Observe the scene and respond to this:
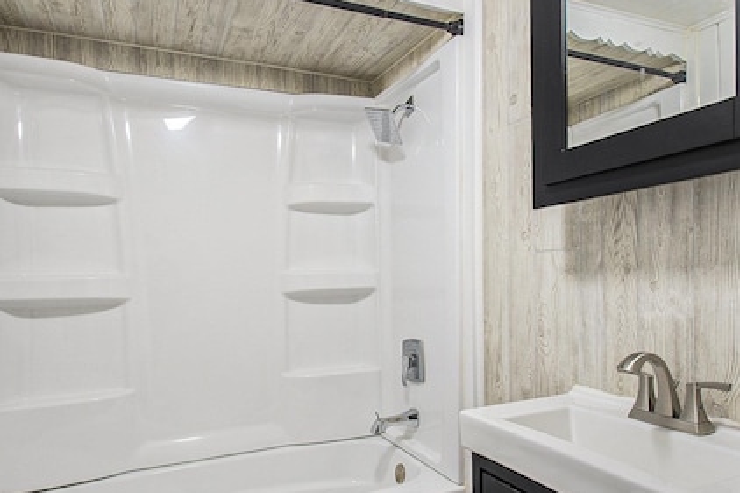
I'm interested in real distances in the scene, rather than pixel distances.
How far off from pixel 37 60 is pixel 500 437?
211 centimetres

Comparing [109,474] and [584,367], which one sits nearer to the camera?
[584,367]

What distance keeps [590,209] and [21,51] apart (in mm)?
2215

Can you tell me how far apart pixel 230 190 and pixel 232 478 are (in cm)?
126

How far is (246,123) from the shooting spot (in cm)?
251

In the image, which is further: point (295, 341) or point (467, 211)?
point (295, 341)

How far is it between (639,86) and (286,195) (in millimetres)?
1654

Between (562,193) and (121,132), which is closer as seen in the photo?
(562,193)

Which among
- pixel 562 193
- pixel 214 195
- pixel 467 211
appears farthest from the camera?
pixel 214 195

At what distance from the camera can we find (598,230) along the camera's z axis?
1.44 metres

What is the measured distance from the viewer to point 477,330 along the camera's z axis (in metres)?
1.92

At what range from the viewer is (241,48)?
2.37 meters

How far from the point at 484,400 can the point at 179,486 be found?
4.35 ft

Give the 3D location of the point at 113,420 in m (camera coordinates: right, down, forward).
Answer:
(-1.04, 0.70, 2.19)

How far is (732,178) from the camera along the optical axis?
1.12m

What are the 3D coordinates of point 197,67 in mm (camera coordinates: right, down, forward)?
(-767, -794, 2455)

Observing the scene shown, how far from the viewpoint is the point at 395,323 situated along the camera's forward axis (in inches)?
99.1

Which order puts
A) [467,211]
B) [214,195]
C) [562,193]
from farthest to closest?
[214,195]
[467,211]
[562,193]

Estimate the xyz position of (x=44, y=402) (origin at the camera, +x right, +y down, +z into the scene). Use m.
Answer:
(-1.25, 0.60, 2.09)

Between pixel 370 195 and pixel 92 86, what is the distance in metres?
1.26

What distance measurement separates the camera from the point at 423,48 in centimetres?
231

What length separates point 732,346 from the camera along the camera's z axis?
112cm

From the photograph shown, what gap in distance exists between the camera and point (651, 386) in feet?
3.99
